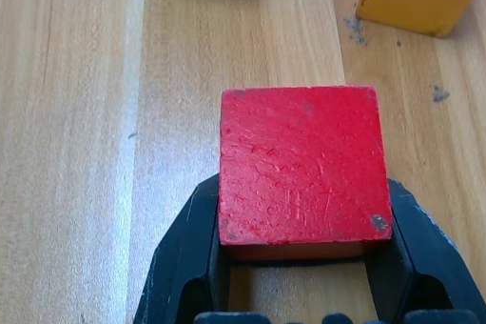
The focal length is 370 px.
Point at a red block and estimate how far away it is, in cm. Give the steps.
Location: (303, 194)
Edges: (220, 174), (385, 171)
Size in the image = √((385 - 220)² + (174 - 171)²) = 165 px
True size ≈ 4.2 cm
Distance = focal length × true size / size in the image = 370 × 4.2 / 165 = 9.4 cm
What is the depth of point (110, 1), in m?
0.17
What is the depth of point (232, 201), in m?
0.09
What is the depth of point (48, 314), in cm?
12.5
